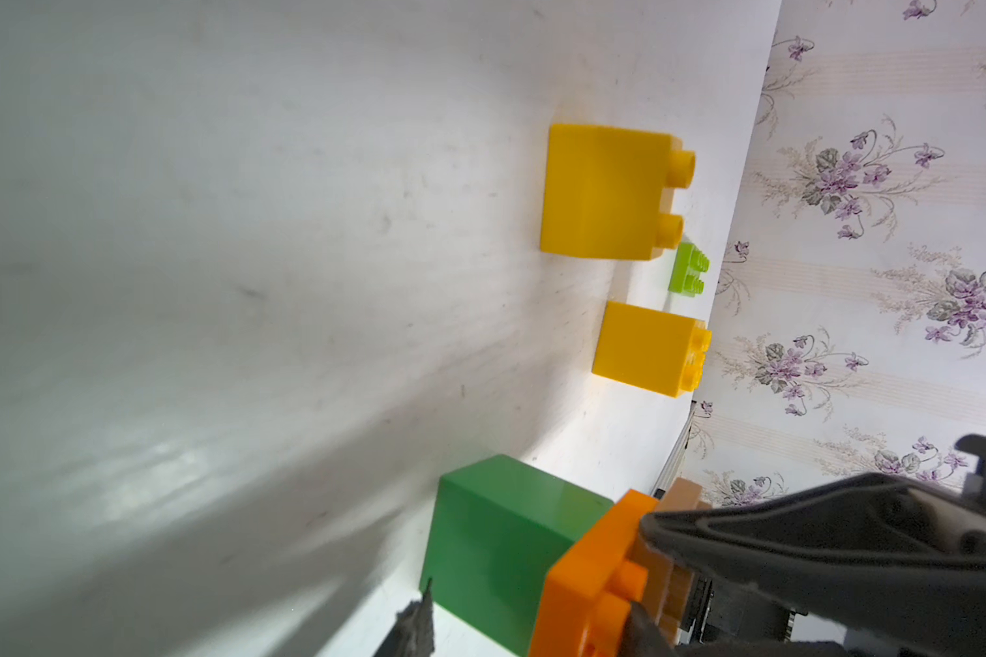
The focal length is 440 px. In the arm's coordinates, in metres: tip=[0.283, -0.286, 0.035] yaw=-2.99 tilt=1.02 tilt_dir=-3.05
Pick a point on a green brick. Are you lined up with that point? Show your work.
Green brick: pixel (500, 545)
Where the gripper would land if lowered straight down: (523, 624)
Offset right in the image ≈ 0.010 m, ignoring height (the point only appears left of the landing spot because of the viewpoint)
Offset up in the image ≈ 0.007 m
Image right, in the arm's axes = (cos(yaw), sin(yaw)) = (cos(-2.99), sin(-2.99)) = (-0.989, -0.151)
Image up, in the arm's axes = (-sin(yaw), cos(yaw)) = (0.151, -0.989)
Move = offset right · image right + offset up · image up = 0.010 · (-0.989, -0.151) + 0.007 · (0.151, -0.989) = (-0.009, -0.008) m
Goal = tip + move = (0.283, -0.286) + (-0.009, -0.008) = (0.274, -0.294) m
Distance to move = √((-0.009)² + (-0.008)²) = 0.012 m
Lined up (within 0.02 m)? 0.012 < 0.02, so yes
